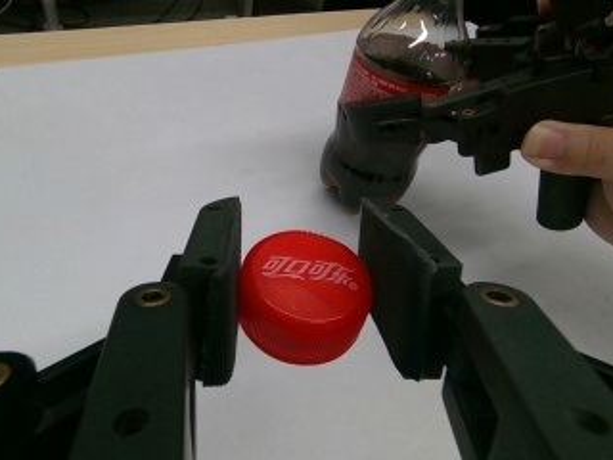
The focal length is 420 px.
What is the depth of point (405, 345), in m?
0.084
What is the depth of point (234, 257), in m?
0.092
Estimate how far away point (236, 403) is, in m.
0.204
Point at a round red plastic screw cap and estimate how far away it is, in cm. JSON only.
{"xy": [305, 294], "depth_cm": 9.2}
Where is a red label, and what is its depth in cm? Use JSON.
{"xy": [364, 83], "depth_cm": 23.2}
